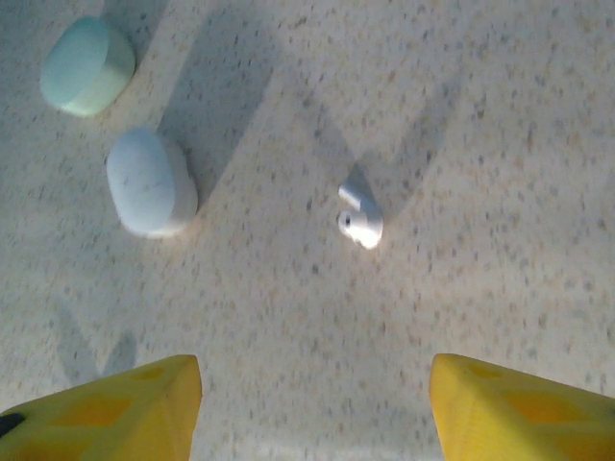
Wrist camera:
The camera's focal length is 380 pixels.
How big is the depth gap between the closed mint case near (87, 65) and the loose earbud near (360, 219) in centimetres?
5.1 centimeters
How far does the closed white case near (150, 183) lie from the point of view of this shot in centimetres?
19.0 centimeters
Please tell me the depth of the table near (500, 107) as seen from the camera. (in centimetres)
16.0 centimeters
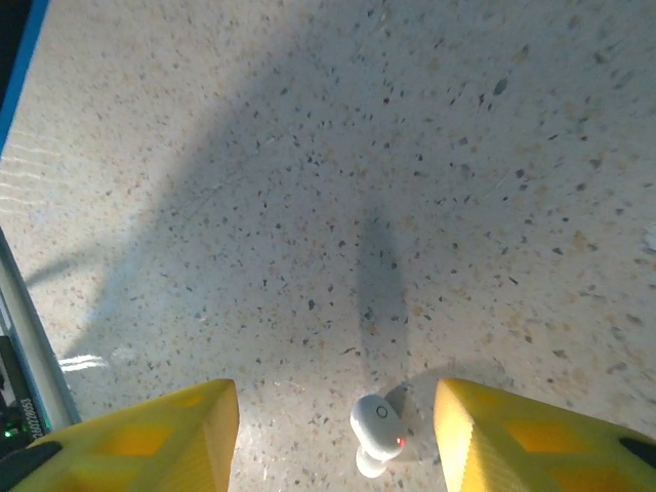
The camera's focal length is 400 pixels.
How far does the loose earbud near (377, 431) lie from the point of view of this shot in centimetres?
13.3 centimeters
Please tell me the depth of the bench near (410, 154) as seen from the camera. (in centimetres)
14.6 centimeters
